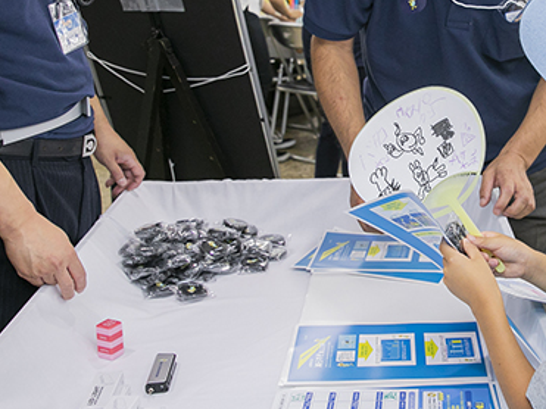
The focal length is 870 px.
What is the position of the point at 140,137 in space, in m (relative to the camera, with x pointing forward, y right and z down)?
(3.00, -0.42, -0.23)

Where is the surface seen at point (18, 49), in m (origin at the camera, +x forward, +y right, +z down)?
(1.47, -0.40, -0.25)

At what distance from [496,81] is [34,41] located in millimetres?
881

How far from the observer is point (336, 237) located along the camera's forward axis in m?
1.67

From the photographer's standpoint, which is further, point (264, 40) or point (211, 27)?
point (264, 40)

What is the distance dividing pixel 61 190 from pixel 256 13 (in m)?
3.24

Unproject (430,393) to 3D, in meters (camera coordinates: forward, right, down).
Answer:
(1.14, 0.20, 0.24)

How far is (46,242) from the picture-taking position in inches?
55.7

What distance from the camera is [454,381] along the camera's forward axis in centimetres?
116

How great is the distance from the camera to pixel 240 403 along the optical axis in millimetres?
1201

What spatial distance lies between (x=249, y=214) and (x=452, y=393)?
80 centimetres

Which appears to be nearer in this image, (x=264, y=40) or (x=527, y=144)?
(x=527, y=144)

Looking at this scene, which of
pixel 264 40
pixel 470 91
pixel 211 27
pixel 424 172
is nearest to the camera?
pixel 424 172

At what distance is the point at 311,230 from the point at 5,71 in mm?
634

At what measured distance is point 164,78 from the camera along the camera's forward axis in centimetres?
294

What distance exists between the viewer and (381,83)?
6.15ft

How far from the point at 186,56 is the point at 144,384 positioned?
1750 mm

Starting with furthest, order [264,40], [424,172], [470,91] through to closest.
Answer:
1. [264,40]
2. [470,91]
3. [424,172]

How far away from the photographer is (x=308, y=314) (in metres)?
1.40

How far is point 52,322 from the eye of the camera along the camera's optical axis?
4.54ft

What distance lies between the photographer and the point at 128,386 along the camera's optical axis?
4.15 feet

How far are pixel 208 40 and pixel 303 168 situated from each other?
7.86 feet

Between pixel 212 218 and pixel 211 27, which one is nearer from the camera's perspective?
pixel 212 218
